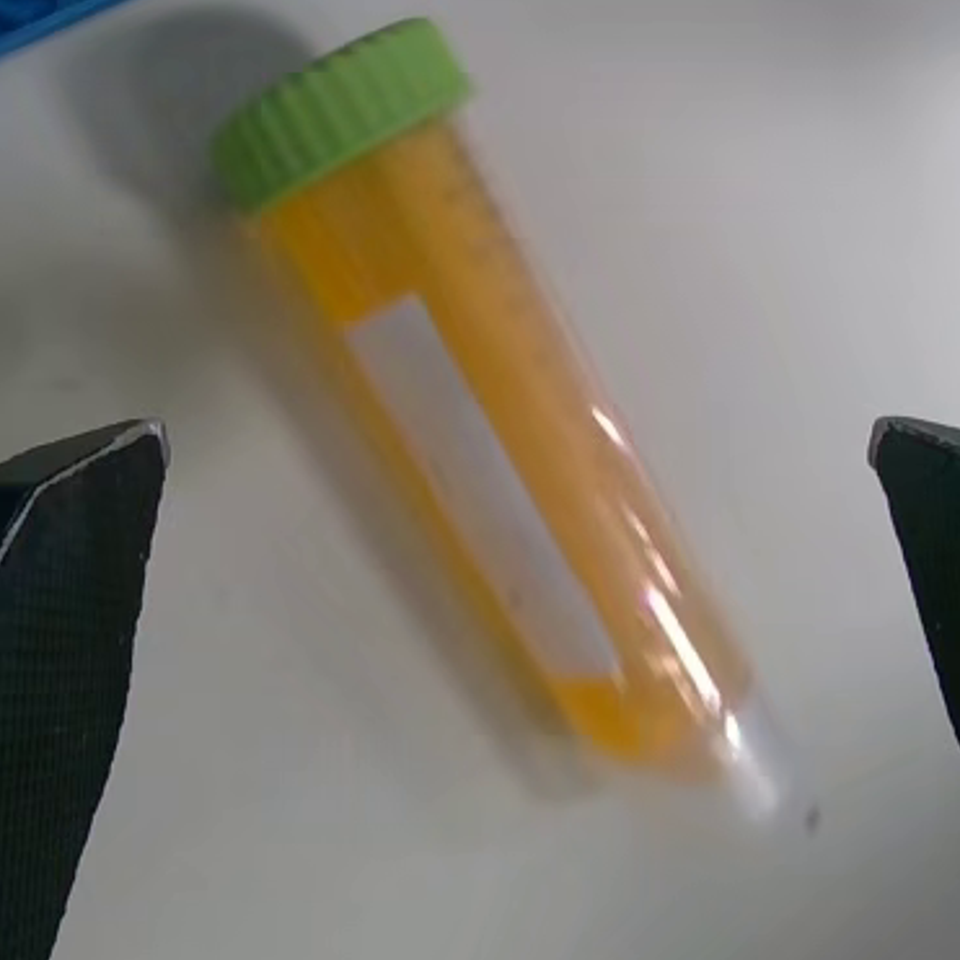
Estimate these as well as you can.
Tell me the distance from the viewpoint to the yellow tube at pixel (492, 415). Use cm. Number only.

14.3

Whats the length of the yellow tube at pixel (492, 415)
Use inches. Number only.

4.4

